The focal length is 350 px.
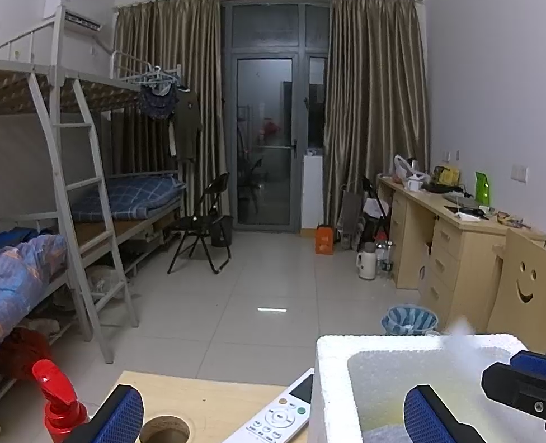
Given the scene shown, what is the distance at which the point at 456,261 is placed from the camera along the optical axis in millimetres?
1457

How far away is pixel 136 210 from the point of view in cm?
264.0

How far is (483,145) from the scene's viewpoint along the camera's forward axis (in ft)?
6.996

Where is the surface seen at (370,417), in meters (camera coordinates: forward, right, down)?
(0.225, 0.076, 0.147)

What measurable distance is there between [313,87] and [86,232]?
261.3 centimetres

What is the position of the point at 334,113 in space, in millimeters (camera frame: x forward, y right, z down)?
(3323, 603, -1110)

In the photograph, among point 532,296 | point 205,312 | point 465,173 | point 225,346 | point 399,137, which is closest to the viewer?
point 532,296

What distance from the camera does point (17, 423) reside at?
0.968 metres

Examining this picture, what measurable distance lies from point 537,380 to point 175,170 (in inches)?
140.96

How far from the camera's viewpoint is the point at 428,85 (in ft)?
10.468

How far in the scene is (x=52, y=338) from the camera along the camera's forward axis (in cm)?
150.8

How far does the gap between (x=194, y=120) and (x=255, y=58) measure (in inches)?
38.40

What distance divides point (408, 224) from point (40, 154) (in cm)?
293.7

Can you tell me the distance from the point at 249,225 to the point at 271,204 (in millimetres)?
342

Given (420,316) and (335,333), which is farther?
(335,333)

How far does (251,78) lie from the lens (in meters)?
3.496

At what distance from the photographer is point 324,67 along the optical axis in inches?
133.60

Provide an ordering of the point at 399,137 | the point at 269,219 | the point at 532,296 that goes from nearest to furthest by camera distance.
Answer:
the point at 532,296 < the point at 399,137 < the point at 269,219

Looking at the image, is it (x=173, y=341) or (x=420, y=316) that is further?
(x=173, y=341)

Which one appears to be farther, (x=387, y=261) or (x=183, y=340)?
(x=387, y=261)

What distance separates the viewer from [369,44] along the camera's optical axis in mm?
3137

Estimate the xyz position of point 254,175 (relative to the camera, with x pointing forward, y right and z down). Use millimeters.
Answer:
(3712, -200, -506)

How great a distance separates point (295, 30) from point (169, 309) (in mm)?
3069
